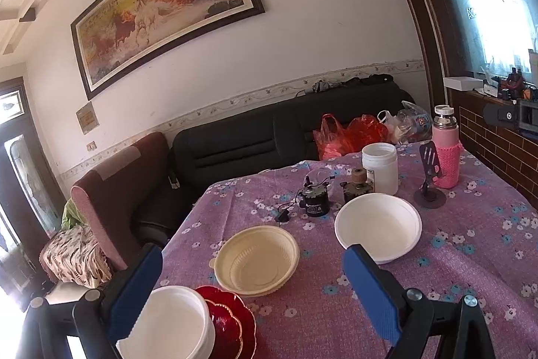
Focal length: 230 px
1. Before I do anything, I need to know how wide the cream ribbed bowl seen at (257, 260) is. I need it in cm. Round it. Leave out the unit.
14
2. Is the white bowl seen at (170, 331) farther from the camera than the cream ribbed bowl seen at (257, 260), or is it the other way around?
cream ribbed bowl
